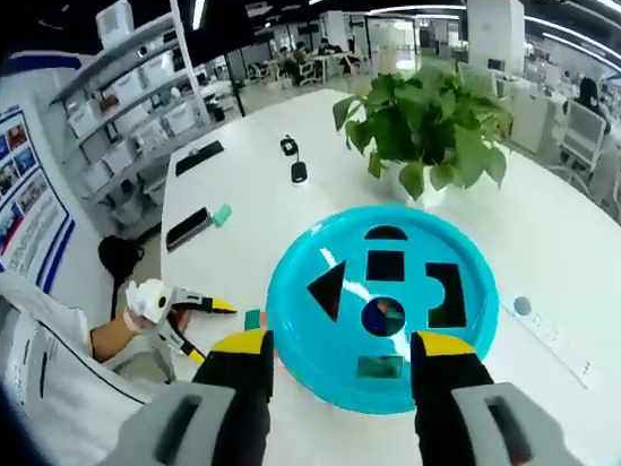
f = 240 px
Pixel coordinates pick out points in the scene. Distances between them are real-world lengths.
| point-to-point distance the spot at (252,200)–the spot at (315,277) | 50.9 cm |
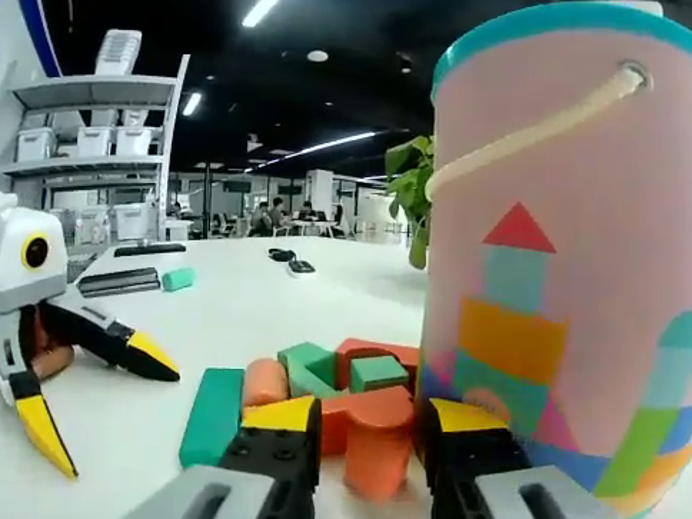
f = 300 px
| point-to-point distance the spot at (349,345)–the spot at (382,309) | 19.0 cm |
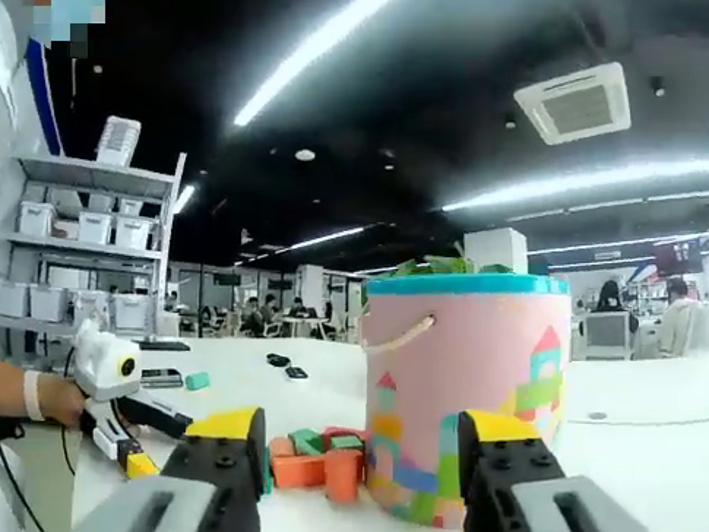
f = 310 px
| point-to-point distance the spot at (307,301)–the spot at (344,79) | 436.2 cm |
